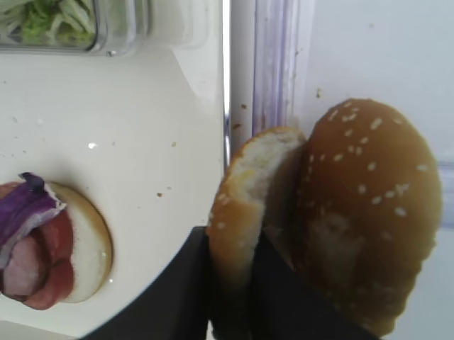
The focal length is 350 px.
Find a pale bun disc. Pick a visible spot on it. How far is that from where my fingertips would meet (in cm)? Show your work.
Where the fingertips would meet: pixel (228, 255), depth ~ 11.9 cm
Pale bun disc: pixel (92, 249), depth ~ 21.8 cm
Forward = object depth - fingertip depth = 21.8 - 11.9 = 9.9 cm
Right of the fingertips ~ -8.5 cm
Down from the fingertips ~ 2.4 cm
Distance = sqrt(forward**2 + right**2 + down**2) = sqrt(9.9**2 + (-8.5)**2 + 2.4**2) = 13.3 cm
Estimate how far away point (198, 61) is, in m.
0.177
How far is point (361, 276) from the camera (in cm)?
10.2
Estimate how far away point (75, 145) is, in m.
0.212
